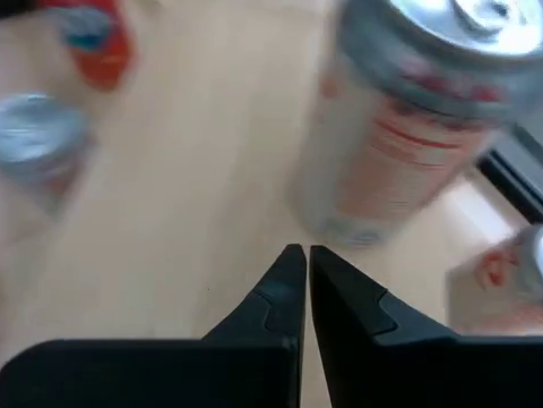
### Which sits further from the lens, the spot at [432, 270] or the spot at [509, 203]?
The spot at [509, 203].

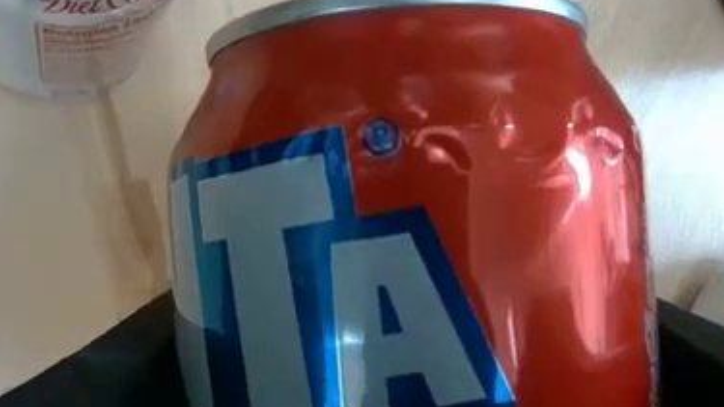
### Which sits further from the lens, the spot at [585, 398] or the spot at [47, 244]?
The spot at [47, 244].

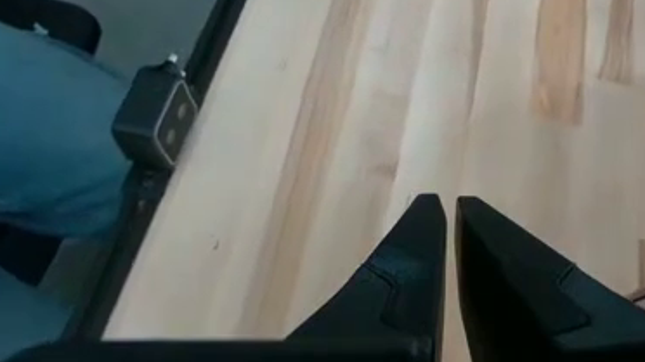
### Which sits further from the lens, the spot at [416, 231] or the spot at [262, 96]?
The spot at [262, 96].

